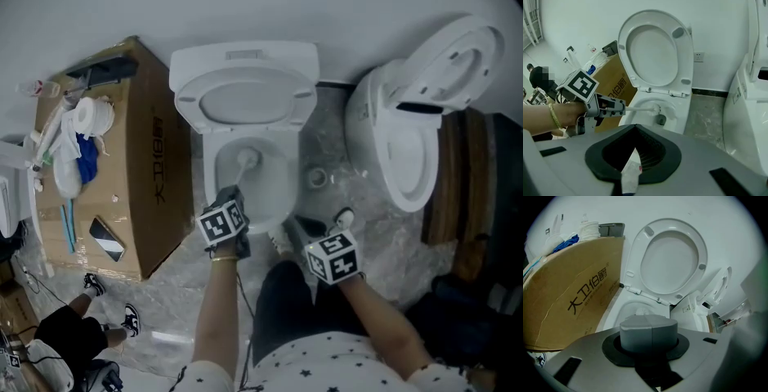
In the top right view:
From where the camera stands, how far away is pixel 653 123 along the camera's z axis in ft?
2.00

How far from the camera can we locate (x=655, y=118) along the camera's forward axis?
2.056 ft

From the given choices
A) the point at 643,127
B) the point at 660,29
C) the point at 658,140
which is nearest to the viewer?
the point at 658,140

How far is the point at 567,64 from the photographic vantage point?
5.855ft

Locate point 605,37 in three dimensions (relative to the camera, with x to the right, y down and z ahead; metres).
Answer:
(-0.399, -0.602, 0.595)

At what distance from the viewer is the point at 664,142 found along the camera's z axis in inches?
2.78

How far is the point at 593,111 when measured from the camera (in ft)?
0.54

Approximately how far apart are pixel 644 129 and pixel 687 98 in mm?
395

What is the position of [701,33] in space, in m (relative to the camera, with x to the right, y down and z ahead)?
(0.366, -0.382, 0.346)

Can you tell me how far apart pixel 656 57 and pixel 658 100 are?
28.9 cm

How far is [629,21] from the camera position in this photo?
22.3cm

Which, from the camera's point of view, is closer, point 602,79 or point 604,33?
point 602,79

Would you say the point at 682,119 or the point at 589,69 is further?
the point at 589,69

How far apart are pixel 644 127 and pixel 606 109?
0.16 meters

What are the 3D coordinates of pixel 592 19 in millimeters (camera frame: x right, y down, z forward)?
(-509, -758, 438)

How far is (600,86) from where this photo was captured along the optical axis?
49.8 centimetres

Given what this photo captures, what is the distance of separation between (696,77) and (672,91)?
398 millimetres

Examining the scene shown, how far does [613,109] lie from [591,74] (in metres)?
0.46

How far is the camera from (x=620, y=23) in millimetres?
446

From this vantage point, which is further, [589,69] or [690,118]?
[690,118]

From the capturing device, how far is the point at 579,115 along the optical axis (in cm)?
16.2

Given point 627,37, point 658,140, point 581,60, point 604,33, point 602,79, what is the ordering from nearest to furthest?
1. point 658,140
2. point 627,37
3. point 602,79
4. point 604,33
5. point 581,60

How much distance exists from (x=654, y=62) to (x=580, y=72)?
0.30 metres
